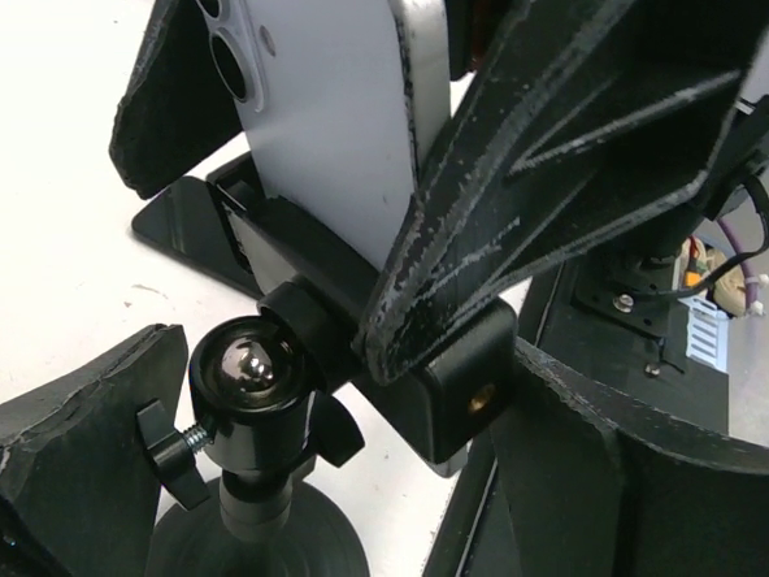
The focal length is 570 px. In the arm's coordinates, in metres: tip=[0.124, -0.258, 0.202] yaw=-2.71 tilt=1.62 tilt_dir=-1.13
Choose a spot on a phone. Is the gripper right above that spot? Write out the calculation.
Phone: pixel (326, 21)
Spot straight below the gripper: (288, 561)
Offset right in the image ≈ -0.012 m (measured in the arm's xy plane; from this camera angle, the point appears right of the landing spot)
Offset up in the image ≈ -0.008 m (measured in the arm's xy plane; from this camera angle, the point appears above the landing spot)
Image right, in the arm's axes = (cos(yaw), sin(yaw)) = (cos(-2.71), sin(-2.71)) = (-0.908, -0.418)
Image up, in the arm's axes = (-sin(yaw), cos(yaw)) = (0.418, -0.908)
Move = offset right × image right + offset up × image up = -0.012 × (-0.908, -0.418) + (-0.008) × (0.418, -0.908) = (0.008, 0.012) m
Goal = tip + move = (0.124, -0.258) + (0.008, 0.012) = (0.132, -0.246) m
Distance to move = √(0.008² + 0.012²) = 0.014 m
Lined up (within 0.02 m)? 0.014 < 0.02, so yes
